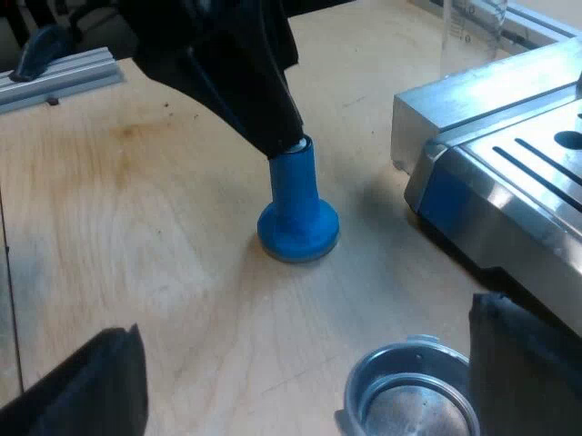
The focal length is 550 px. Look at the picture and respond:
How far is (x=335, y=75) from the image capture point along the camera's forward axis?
50.8 centimetres

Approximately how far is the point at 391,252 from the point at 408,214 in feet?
0.123

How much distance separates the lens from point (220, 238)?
353mm

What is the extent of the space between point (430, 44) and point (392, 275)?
31.1cm

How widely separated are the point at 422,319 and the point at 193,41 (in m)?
0.181

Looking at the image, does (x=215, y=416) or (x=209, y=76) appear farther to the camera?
(x=215, y=416)

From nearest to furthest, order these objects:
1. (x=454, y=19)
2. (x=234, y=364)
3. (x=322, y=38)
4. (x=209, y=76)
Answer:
(x=209, y=76) < (x=234, y=364) < (x=454, y=19) < (x=322, y=38)

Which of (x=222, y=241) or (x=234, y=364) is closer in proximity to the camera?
(x=234, y=364)

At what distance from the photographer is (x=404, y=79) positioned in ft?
1.624

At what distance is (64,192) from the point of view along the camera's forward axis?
0.401 m

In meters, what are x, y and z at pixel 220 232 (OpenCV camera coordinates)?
(-0.051, 0.003, 0.358)

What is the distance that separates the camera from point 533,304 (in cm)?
29.4

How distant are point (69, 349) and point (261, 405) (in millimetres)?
111

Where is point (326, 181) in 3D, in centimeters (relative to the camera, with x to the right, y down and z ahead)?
(2.0, -3.3, 39.2)

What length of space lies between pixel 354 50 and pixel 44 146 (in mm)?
296

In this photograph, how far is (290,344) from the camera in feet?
0.948

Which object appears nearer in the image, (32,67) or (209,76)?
(209,76)

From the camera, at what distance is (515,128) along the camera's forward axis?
32.2 cm

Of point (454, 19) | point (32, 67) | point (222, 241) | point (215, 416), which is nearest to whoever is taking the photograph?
point (215, 416)

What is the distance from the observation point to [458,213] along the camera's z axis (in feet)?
0.994

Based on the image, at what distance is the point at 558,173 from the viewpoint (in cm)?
28.7

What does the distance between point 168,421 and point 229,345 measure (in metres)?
0.048

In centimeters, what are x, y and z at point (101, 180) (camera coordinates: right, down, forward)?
(-14.5, -3.5, 40.9)
